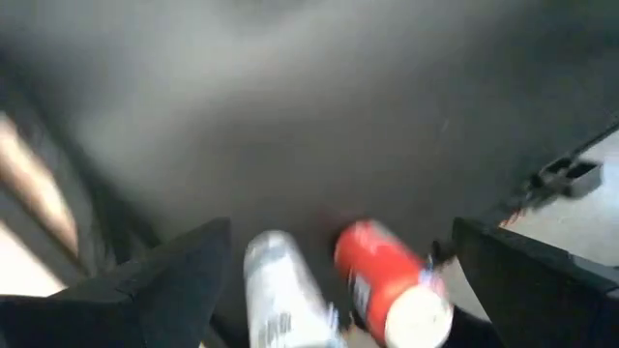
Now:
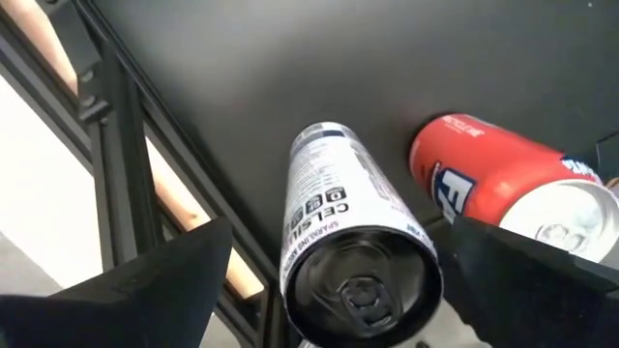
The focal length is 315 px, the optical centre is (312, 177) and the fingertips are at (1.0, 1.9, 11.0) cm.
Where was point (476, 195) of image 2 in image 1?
[372, 298]
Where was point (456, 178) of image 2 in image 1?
[362, 282]
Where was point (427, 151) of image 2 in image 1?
[345, 255]
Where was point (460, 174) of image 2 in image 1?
[364, 279]
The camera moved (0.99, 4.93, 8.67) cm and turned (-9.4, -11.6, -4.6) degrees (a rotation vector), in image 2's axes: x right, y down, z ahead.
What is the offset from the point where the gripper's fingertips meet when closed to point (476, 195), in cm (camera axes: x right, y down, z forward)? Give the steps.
Match in image 1: (372, 298)
Lens distortion: small
Without the rotation = (372, 298) rotated by (9.4, 11.6, 4.6) degrees = (429, 254)
Parallax in y = 254 - 195 = 59 px
Pixels from centre = 254 - 177 = 77 px
Depth = (focal length * move down - pixels from centre * move ahead) / parallax = (315 * 4.93 - 77 * 8.67) / 59 = (1552.95 - 667.59) / 59 = 885.36 / 59 = 15.0 cm
Right of the camera = (x - centre x) * depth / focal length = (476 - 312) * 15.0 / 315 = 7.8 cm
Down from the camera = (y - centre y) * depth / focal length = (195 - 177) * 15.0 / 315 = 0.9 cm
From the fingertips = (right, down, depth) - fingertips = (7.8, 0.9, 15.0) - (1.0, 1.9, 11.0) = (6.8, -1.0, 4.0) cm
Between the fingers? no
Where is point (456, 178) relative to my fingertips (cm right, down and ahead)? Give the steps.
Match in image 1: (362, 282)
Lens distortion: small
Without the rotation = (362, 282) rotated by (9.4, 11.6, 4.6) degrees = (420, 237)
Parallax in y = 237 - 178 = 59 px
Pixels from centre = 237 - 177 = 60 px
Depth = (focal length * move down - pixels from centre * move ahead) / parallax = (315 * 4.93 - 60 * 8.67) / 59 = (1552.95 - 520.2) / 59 = 1032.75 / 59 = 17.5 cm
Right of the camera = (x - centre x) * depth / focal length = (456 - 312) * 17.5 / 315 = 8.0 cm
Down from the camera = (y - centre y) * depth / focal length = (178 - 177) * 17.5 / 315 = 0.1 cm
From the fingertips = (right, down, depth) - fingertips = (8.0, 0.1, 17.5) - (1.0, 1.9, 11.0) = (7.0, -1.8, 6.5) cm
Between the fingers? no
